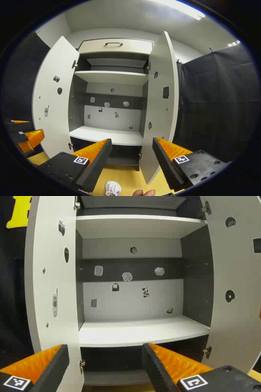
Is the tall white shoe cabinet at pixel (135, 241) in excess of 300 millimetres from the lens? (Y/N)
Y
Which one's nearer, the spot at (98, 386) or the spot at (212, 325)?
the spot at (212, 325)
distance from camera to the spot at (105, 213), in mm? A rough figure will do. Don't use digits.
six hundred forty-three millimetres
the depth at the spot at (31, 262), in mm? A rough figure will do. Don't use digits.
one hundred seventy-three millimetres
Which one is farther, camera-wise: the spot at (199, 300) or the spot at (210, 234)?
the spot at (199, 300)
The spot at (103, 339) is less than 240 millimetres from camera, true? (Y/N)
N
